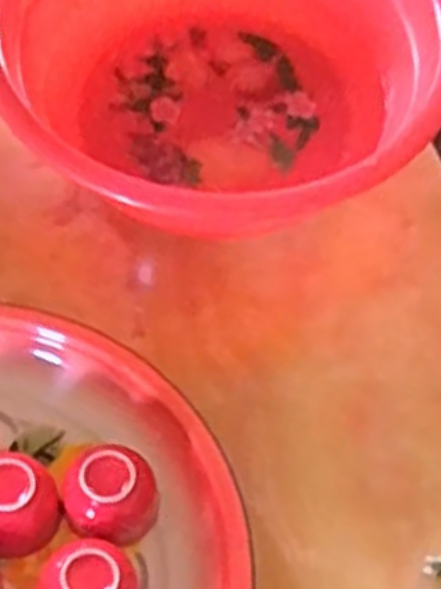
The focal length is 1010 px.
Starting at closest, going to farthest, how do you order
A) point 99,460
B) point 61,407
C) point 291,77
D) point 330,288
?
point 99,460 < point 61,407 < point 330,288 < point 291,77

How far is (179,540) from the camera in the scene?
1.864 feet

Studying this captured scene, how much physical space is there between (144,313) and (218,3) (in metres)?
0.27

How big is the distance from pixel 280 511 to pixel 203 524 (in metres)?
0.05

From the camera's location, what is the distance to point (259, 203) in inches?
23.65

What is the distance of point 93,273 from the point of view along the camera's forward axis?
2.202 feet

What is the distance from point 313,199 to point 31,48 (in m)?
0.25

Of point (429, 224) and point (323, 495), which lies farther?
point (429, 224)

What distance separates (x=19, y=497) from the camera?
533 millimetres

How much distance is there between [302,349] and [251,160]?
150mm

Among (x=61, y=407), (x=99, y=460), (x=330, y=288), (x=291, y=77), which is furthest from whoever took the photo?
(x=291, y=77)

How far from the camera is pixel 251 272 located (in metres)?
0.68

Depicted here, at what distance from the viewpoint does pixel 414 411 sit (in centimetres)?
62.8

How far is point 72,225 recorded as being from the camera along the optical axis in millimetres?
693

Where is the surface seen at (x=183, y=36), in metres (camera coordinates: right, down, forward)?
(-0.028, -0.190, 0.780)

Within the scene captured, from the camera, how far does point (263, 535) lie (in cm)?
57.5

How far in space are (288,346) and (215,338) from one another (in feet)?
0.15

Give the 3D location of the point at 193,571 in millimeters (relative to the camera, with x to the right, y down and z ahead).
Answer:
(-15, 155, 555)

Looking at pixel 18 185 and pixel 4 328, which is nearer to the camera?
pixel 4 328

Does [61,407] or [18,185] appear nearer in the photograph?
[61,407]

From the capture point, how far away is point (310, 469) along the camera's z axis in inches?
23.71

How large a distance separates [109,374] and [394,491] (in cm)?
18.5

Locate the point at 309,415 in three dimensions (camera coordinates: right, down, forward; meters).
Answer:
(0.055, 0.075, 0.623)
